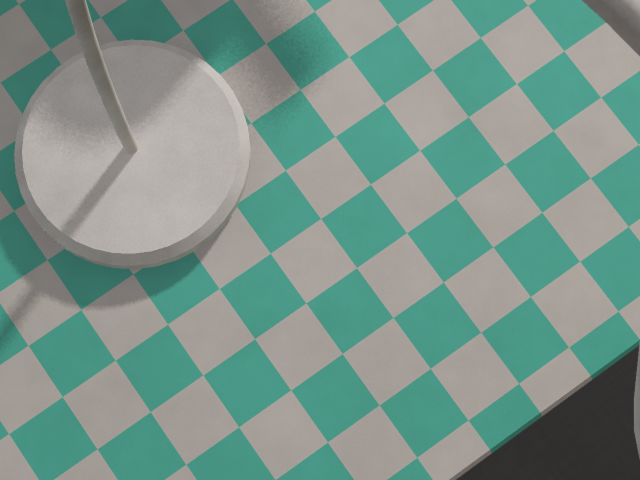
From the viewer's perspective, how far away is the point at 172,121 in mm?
668

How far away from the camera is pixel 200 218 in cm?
65.7

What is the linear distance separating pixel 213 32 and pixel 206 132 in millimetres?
64

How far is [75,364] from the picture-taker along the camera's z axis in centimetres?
65.8

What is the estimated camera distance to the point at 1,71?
2.273 ft

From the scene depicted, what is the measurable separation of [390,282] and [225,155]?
10.5 cm

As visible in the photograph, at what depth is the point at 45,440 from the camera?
2.133ft

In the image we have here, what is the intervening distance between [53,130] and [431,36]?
0.665 feet

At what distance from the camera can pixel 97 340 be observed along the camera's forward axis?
2.169 ft

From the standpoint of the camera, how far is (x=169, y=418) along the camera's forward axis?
0.653m

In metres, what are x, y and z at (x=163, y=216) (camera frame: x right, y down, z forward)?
(-0.078, -0.012, 0.657)

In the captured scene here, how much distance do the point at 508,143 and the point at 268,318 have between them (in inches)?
6.06

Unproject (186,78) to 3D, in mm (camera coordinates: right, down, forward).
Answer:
(-68, -82, 673)

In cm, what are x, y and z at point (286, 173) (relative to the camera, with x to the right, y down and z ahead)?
(-1.7, -3.4, 68.1)

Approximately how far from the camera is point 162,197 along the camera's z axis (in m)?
0.659

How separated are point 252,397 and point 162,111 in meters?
0.151

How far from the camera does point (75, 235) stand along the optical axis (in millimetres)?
655
